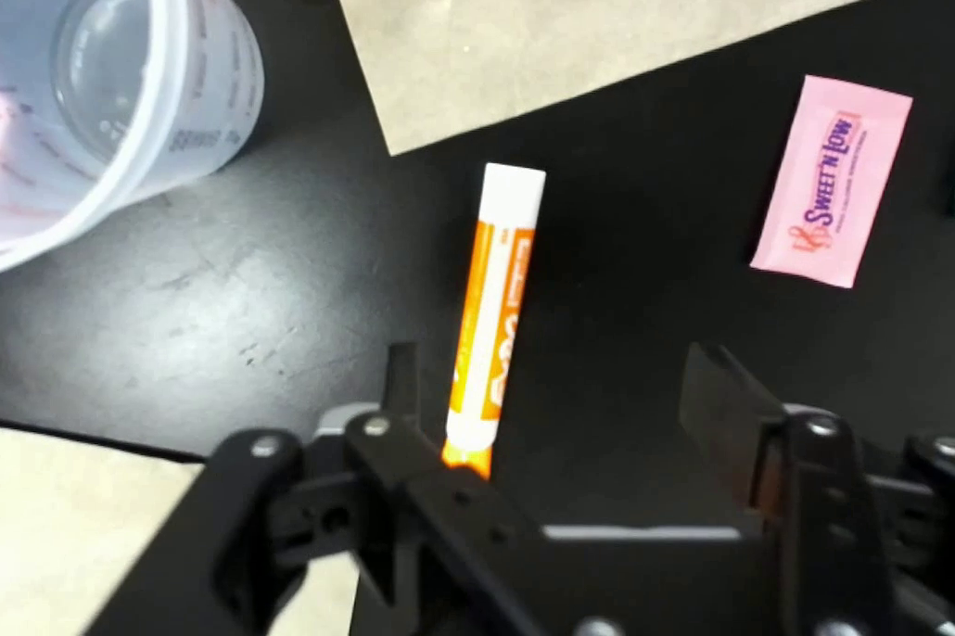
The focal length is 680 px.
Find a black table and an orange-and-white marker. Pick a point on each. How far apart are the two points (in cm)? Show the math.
Black table: at (644, 200), depth ≈ 22.1 cm
Orange-and-white marker: at (490, 312), depth ≈ 21.8 cm
Offset in the image plane ≈ 6.2 cm
Depth offset = 22.1 - 21.8 = 0.3 cm
Total distance = sqrt(offset in the image plane^2 + depth offset^2) = sqrt(6.2^2 + 0.3^2) = 6.2 cm
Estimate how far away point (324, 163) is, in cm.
21.9
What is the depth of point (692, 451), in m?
0.239
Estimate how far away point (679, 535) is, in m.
0.097
